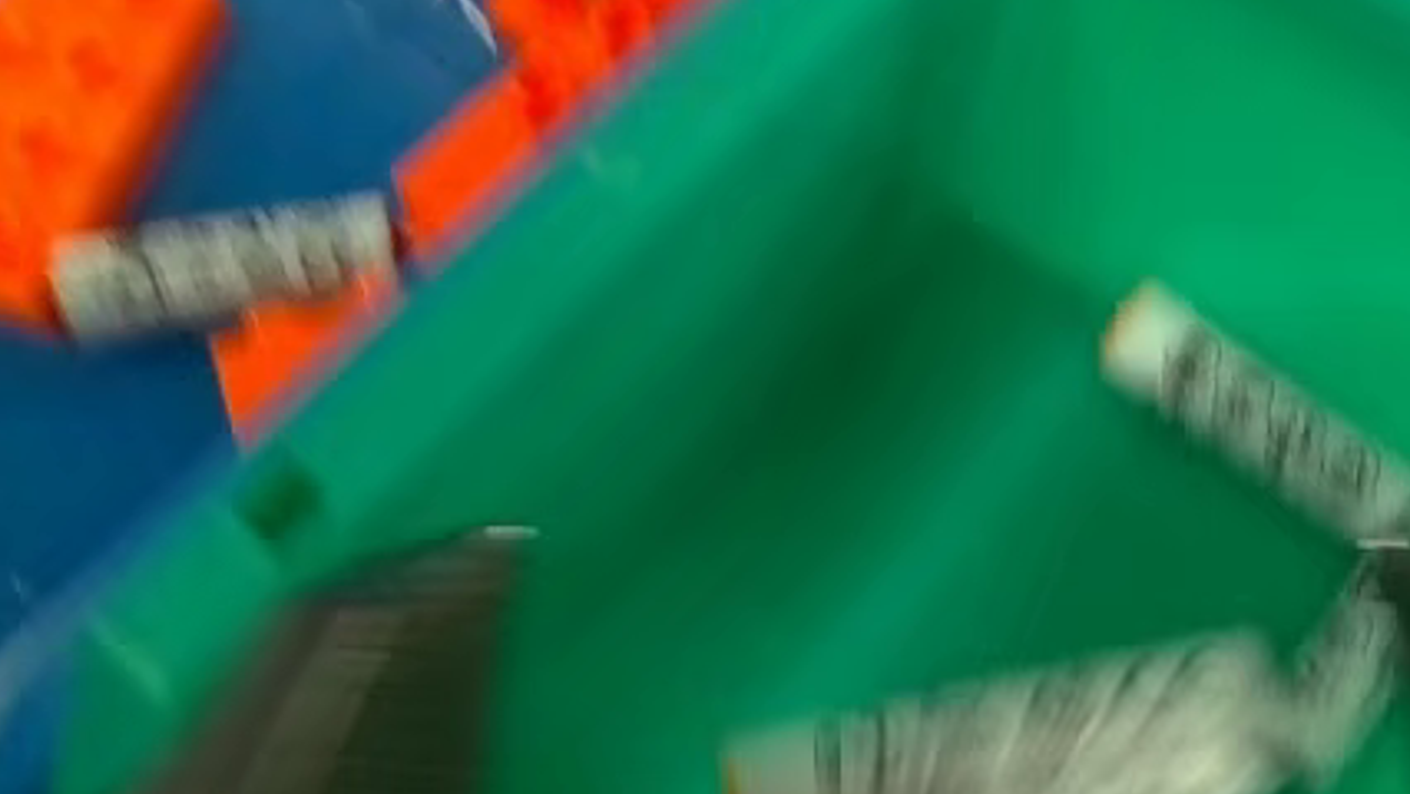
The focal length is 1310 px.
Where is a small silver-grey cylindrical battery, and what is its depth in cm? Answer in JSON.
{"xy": [190, 272], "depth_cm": 18.0}
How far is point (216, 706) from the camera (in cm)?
6.7
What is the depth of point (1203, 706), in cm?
17.4
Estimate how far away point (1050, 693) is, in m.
0.177
